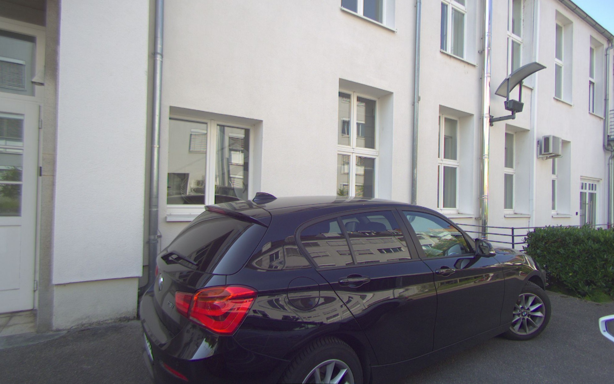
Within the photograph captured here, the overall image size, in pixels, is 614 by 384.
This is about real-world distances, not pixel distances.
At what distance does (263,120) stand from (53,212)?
113 inches

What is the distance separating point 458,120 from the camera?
812cm

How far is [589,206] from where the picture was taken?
40.6ft

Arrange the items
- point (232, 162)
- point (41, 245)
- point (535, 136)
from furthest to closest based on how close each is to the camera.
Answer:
1. point (535, 136)
2. point (232, 162)
3. point (41, 245)

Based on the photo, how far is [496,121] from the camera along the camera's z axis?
27.5 feet

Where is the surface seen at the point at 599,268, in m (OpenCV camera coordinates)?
(4.43, 1.09, 4.81)

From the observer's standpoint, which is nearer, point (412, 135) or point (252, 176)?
point (252, 176)

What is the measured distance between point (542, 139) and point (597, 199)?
5.59 metres

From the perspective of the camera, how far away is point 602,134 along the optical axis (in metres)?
12.1

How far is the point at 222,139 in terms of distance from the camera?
884 cm

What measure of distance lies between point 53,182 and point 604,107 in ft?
56.9

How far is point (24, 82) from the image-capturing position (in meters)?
3.55

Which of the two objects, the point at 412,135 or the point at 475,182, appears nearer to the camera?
the point at 412,135

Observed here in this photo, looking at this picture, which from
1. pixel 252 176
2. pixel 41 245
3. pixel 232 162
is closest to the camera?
pixel 41 245

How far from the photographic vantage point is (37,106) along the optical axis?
3086 millimetres

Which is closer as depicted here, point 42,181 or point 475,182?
point 42,181

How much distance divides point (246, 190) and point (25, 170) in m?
2.70

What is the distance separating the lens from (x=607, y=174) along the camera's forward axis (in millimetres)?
12185

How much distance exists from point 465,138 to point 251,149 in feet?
18.6

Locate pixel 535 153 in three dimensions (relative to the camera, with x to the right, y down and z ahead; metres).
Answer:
(6.78, -1.18, 9.43)

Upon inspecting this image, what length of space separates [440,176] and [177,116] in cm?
693

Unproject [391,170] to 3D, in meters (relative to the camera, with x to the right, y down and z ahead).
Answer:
(1.65, -0.46, 6.35)

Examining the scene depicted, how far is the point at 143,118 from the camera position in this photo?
400 cm
